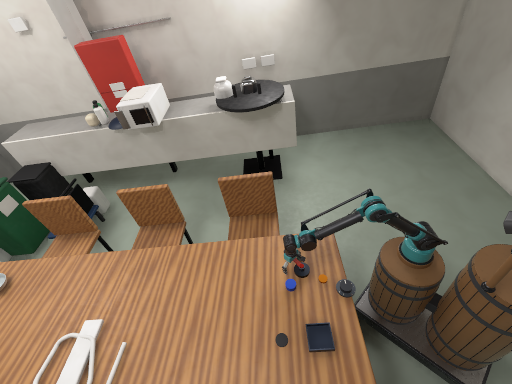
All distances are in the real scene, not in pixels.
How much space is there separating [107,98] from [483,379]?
4.454 metres

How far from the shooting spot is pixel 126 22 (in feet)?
10.548

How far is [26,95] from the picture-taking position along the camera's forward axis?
12.532 feet

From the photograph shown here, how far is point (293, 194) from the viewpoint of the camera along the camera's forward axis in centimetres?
330.1

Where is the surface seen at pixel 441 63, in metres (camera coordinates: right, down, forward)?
(2.505, -1.735, 3.547)

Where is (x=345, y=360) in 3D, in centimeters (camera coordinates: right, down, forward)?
(44.3, 83.4, 130.0)

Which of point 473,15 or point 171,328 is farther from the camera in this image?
point 473,15

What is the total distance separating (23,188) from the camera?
338.6 centimetres

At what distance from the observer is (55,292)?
6.055ft

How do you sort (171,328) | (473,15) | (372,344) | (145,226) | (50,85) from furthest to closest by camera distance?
(50,85), (473,15), (145,226), (372,344), (171,328)

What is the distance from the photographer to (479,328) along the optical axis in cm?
133.3

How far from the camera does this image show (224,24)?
323.4 centimetres

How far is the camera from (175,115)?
315.8cm

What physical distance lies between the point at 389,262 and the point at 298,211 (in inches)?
58.06

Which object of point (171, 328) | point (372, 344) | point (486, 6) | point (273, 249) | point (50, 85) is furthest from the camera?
point (50, 85)

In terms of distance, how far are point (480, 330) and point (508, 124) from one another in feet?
8.125

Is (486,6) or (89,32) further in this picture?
(89,32)

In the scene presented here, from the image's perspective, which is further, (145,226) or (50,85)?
(50,85)

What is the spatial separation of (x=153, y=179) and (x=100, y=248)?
4.127 ft

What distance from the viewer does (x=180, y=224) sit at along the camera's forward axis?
2.527 meters

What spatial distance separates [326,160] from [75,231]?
10.197 ft

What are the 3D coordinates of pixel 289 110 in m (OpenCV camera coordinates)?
(0.387, -0.941, 3.033)

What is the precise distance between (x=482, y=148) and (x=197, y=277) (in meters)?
3.531
